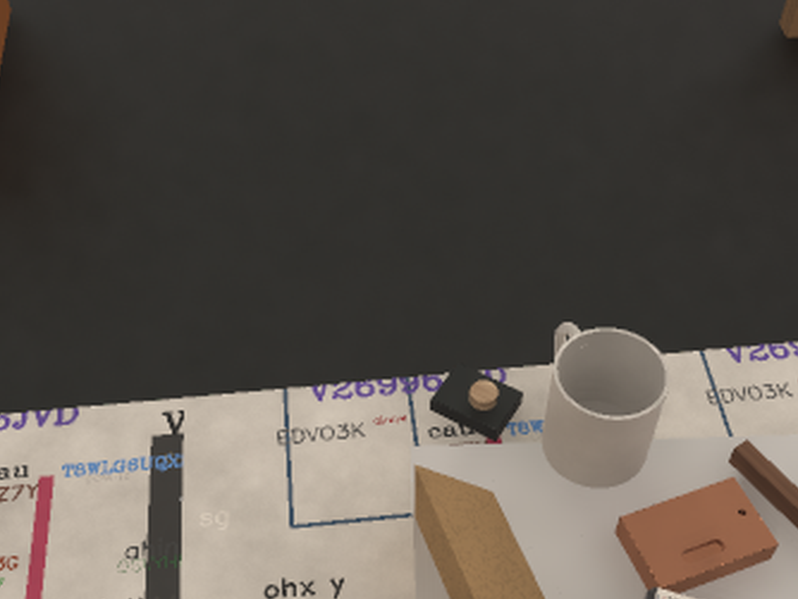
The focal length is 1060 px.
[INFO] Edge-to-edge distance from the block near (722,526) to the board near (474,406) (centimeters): 13
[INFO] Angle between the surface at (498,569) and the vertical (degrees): 41
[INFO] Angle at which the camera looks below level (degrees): 48
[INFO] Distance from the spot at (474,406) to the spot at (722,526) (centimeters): 22
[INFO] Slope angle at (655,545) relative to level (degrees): 1
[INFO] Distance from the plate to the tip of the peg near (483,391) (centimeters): 1
